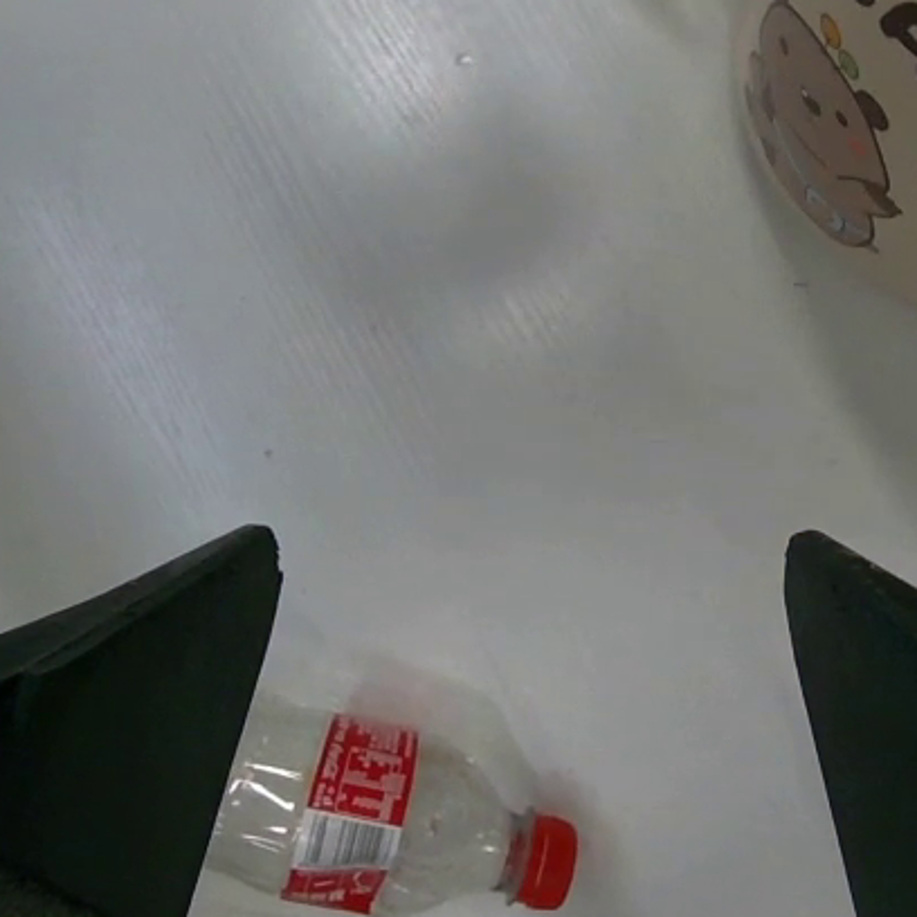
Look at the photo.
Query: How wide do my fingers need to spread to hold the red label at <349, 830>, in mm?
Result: About 29 millimeters.
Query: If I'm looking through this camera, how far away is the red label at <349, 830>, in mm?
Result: The red label at <349, 830> sits about 274 millimeters away.
